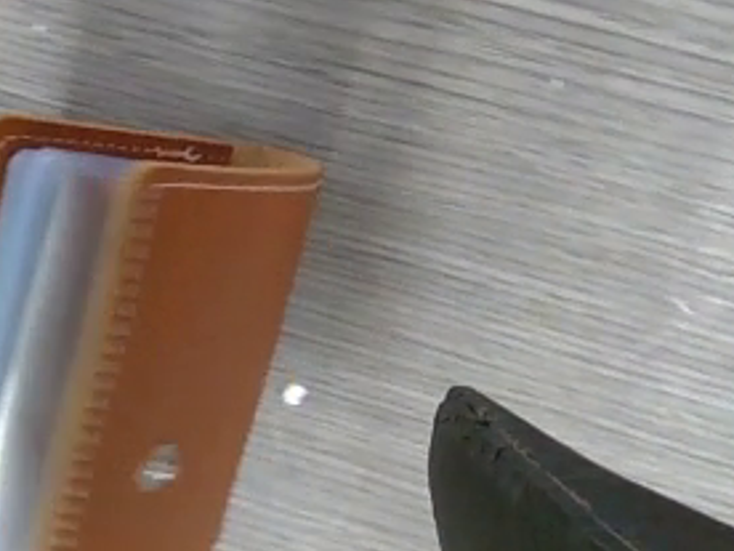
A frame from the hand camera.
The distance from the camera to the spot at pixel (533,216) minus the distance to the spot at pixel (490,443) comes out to 94 millimeters.
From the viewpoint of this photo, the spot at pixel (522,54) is 213 millimeters away.
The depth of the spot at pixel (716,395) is 227 millimeters.
